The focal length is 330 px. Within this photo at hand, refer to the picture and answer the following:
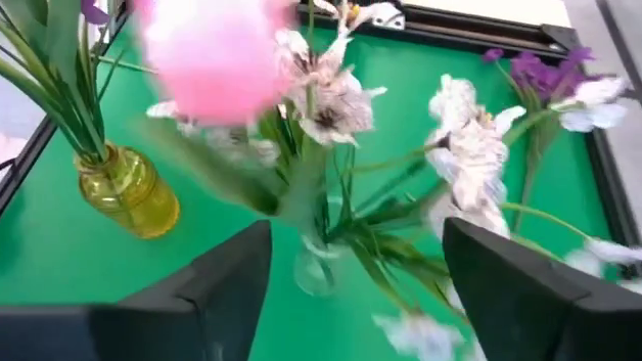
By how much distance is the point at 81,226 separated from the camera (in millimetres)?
387

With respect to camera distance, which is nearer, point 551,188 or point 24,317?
point 24,317

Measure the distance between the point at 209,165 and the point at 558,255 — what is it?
0.43m

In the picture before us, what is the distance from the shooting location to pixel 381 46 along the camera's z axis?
56.0 centimetres

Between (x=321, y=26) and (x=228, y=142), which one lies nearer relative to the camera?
(x=228, y=142)

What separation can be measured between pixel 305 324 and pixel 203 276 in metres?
0.31

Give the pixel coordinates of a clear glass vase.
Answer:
[320, 269]

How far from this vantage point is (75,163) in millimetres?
273

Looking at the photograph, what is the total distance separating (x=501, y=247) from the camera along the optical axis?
0.263 feet

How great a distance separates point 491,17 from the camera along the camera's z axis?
0.60 meters

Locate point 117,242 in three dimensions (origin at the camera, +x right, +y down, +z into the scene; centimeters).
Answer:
(-23.6, 7.2, 38.0)

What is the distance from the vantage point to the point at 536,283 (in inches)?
2.58

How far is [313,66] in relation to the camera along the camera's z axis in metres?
0.13

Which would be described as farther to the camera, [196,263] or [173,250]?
[173,250]

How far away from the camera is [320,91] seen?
5.18 inches

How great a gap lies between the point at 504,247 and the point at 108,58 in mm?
598

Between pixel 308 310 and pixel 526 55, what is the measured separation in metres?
0.51

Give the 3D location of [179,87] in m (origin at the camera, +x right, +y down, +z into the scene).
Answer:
(-0.048, -0.031, 0.111)
